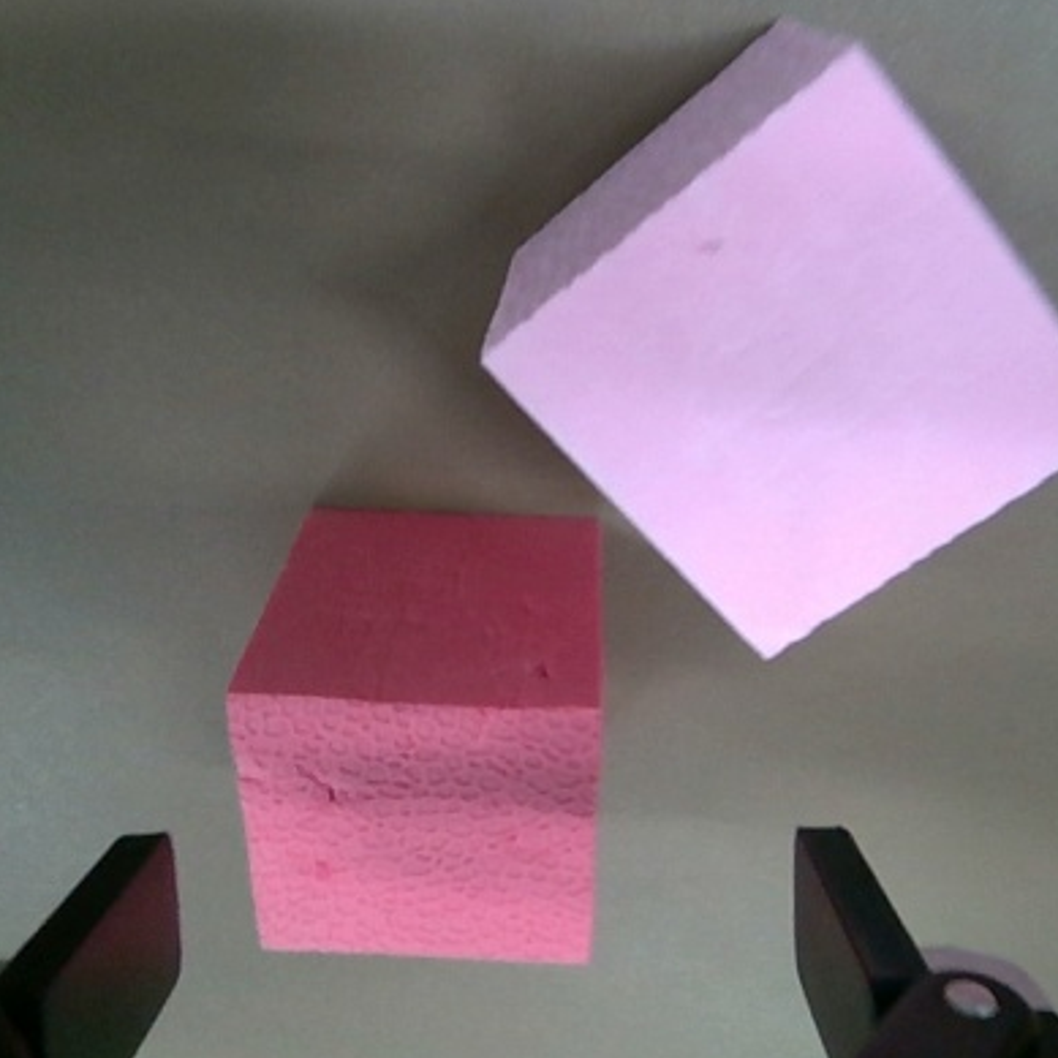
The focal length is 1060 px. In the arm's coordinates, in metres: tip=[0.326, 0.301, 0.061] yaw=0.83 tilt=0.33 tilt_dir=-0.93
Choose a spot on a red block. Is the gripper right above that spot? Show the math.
Red block: at (420, 738)
Where the gripper would land: (492, 814)
Offset right in the image ≈ -0.011 m
Offset up in the image ≈ 0.016 m
Image right, in the arm's axes = (cos(yaw), sin(yaw)) = (cos(0.83), sin(0.83)) = (0.675, 0.738)
Image up, in the arm's axes = (-sin(yaw), cos(yaw)) = (-0.738, 0.675)
Move = offset right × image right + offset up × image up = -0.011 × (0.675, 0.738) + 0.016 × (-0.738, 0.675) = (-0.019, 0.003) m
Target = tip + move = (0.326, 0.301) + (-0.019, 0.003) = (0.307, 0.304) m
Distance to move = √((-0.019)² + 0.003²) = 0.019 m
Lined up (within 0.02 m)? 0.019 < 0.02, so yes
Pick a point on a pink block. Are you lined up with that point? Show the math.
Pink block: at (809, 371)
Where the gripper would land: (492, 814)
Offset right in the image ≈ 0.043 m
Offset up in the image ≈ 0.077 m
Image right, in the arm's axes = (cos(yaw), sin(yaw)) = (cos(0.83), sin(0.83)) = (0.675, 0.738)
Image up, in the arm's axes = (-sin(yaw), cos(yaw)) = (-0.738, 0.675)
Move = offset right × image right + offset up × image up = 0.043 × (0.675, 0.738) + 0.077 × (-0.738, 0.675) = (-0.028, 0.084) m
Target = tip + move = (0.326, 0.301) + (-0.028, 0.084) = (0.298, 0.385) m
Distance to move = √((-0.028)² + 0.084²) = 0.089 m
Lined up (within 0.02 m)? 0.089 ≥ 0.02, so no
